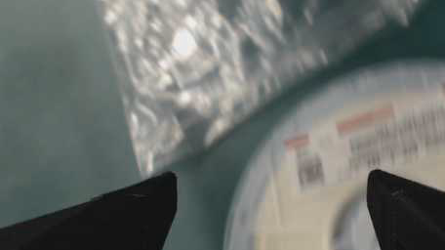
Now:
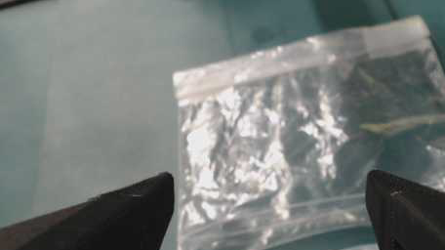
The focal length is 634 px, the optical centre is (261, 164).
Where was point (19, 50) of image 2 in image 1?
out of view
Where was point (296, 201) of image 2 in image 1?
[246, 61]
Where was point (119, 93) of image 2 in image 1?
[31, 7]
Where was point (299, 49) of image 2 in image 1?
out of view
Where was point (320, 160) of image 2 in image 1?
[260, 5]
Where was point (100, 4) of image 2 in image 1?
out of view
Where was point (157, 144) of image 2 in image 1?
[85, 49]
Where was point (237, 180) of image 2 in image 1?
[178, 59]
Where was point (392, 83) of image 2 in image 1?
out of view
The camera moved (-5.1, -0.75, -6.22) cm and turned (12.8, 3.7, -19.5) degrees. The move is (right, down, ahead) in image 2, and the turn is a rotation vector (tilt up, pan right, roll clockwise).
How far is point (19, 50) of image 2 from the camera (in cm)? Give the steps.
Same point in image 1: out of view, so can't triangulate
Estimated depth ≈ 64.6 cm
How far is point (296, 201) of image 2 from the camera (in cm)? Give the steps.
Same point in image 1: (246, 61)
Lens distortion: small
Without the rotation = (246, 61) rotated by (-12.8, -3.7, 19.5) degrees = (217, 195)
Disparity in x = 217 − 296 = -79 px
Pixels from centre = 217 − 261 = -44 px
Depth = (focal length × move right − pixels from centre × move ahead) / disparity = (634 × (-5.1) − (-44) × (-6.22)) / (-79) = (-3233.4 − 273.68) / (-79) = -3507.08 / (-79) = 44.4 cm
